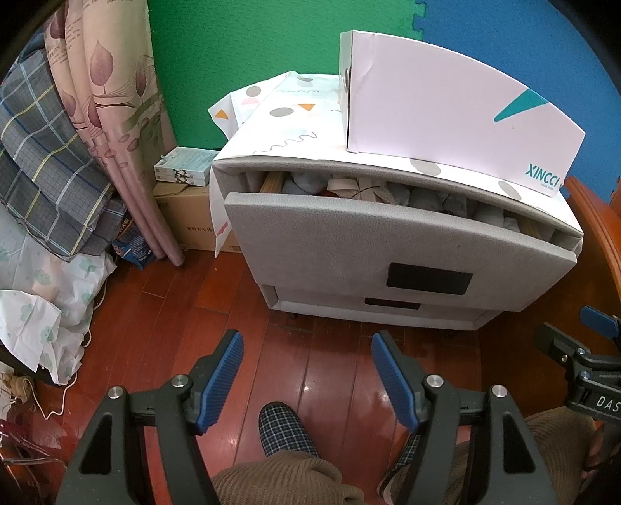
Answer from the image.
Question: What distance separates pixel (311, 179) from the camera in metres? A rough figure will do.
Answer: 0.28

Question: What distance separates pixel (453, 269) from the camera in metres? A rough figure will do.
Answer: 0.22

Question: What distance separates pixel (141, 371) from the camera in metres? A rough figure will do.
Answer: 0.50

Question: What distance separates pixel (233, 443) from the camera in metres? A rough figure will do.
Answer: 0.41

